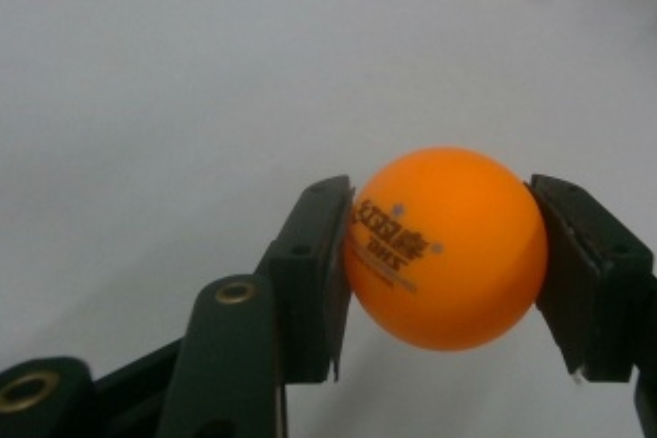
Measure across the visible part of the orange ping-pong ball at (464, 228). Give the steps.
Physical size ≈ 3.7 cm
Opposite edges: (374, 319), (516, 178)
Size in pixels = √((516 − 374)² + (319 − 178)²) = 200 px
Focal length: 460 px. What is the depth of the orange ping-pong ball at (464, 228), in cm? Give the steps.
Distance from the camera = focal length × physical size / size in pixels = 460 × 3.7 / 200 = 8.5 cm
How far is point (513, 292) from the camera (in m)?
0.080
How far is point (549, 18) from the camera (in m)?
0.283
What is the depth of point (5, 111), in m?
0.159
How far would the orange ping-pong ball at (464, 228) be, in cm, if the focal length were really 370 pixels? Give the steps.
Distance from the camera = focal length × physical size / size in pixels = 370 × 3.7 / 200 = 6.8 cm
